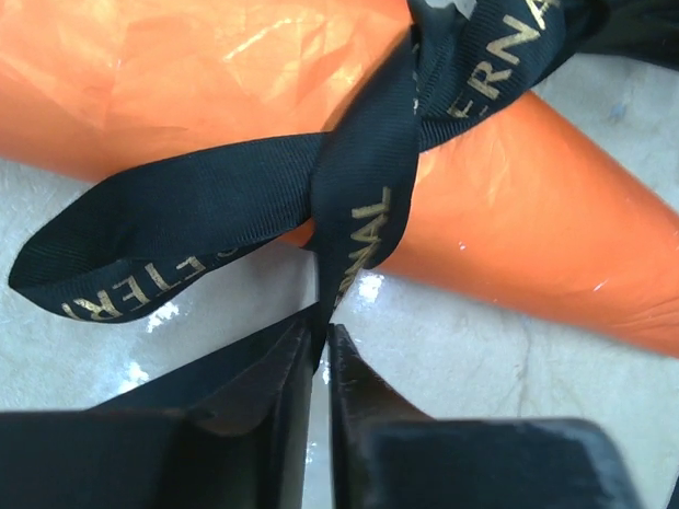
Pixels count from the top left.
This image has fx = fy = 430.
Operator: Check whether pixel (261, 135) lies at a greater depth than pixel (94, 386).
(1) Yes (2) No
Robot: (2)
Operator: How far from pixel (94, 386) is pixel (514, 81)?
(1) 6.5 inches (2) 10.4 inches
Robot: (1)
Operator: Checking: how far is pixel (197, 326) from my camera right now?
(1) 13.3 inches (2) 2.9 inches (3) 28.1 inches (4) 6.2 inches
Robot: (4)
Operator: How much distance separates the camera from pixel (279, 84)?
(1) 6.0 inches (2) 2.7 inches (3) 1.8 inches (4) 4.0 inches
Robot: (4)
Operator: Is pixel (319, 79) less than 2 inches out from the lens?
(1) Yes (2) No
Robot: (2)
